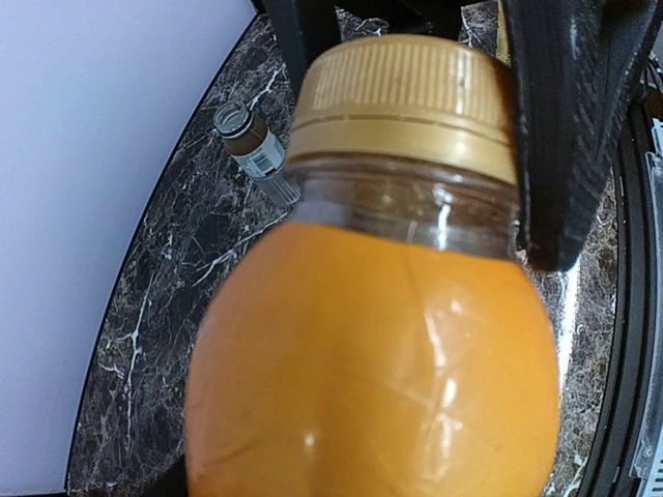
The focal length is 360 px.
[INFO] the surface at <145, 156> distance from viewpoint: 57.8 cm
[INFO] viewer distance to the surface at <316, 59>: 6.1 cm
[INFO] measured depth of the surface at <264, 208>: 48.8 cm
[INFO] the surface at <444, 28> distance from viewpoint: 9.2 cm
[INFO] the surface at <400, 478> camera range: 3.4 cm
